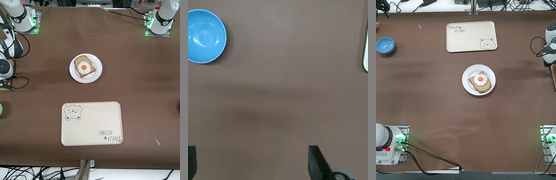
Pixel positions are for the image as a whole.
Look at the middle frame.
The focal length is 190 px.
Prompt: Is the blue bowl near column 200, row 35 leftward or rightward of the gripper?
Response: left

Prompt: What's the depth of the blue bowl near column 200, row 35 in this frame? [metres]
Response: 0.512 m

Prompt: How far vertically does the blue bowl near column 200, row 35 sit from the gripper's forward line, in the gripper's own frame? [metres]
Response: 0.146 m up

